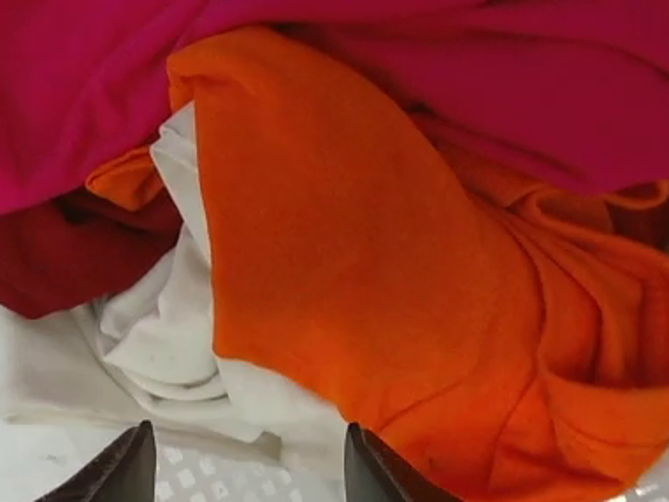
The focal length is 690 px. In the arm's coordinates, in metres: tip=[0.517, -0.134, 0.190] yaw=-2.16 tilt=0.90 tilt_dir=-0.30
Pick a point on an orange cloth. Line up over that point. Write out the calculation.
Orange cloth: at (460, 302)
Going straight down, the gripper lands at: (332, 408)
Gap right in the picture ≈ 0.041 m
Gap up in the picture ≈ 0.032 m
Picture right, in the arm's axes = (cos(yaw), sin(yaw)) = (cos(-2.16), sin(-2.16)) = (-0.556, -0.831)
Picture up, in the arm's axes = (-sin(yaw), cos(yaw)) = (0.831, -0.556)
Move = gap right × picture right + gap up × picture up = 0.041 × (-0.556, -0.831) + 0.032 × (0.831, -0.556) = (0.004, -0.052) m
Target = tip + move = (0.517, -0.134) + (0.004, -0.052) = (0.521, -0.186) m
Length of the move = √(0.004² + (-0.052)²) = 0.052 m
Lined up already (within 0.02 m)? 0.052 ≥ 0.02, so no
